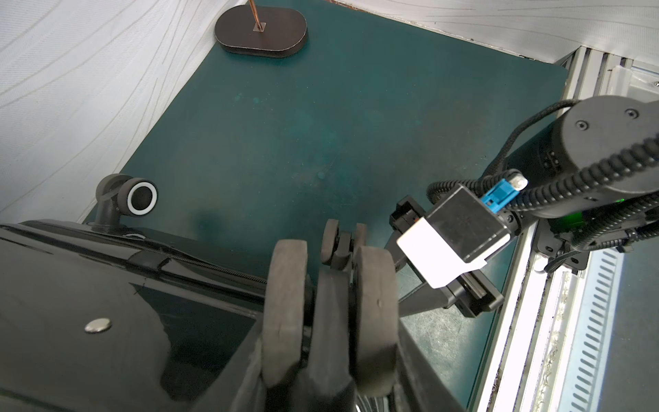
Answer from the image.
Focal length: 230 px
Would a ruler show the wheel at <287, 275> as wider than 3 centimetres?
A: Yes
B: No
B
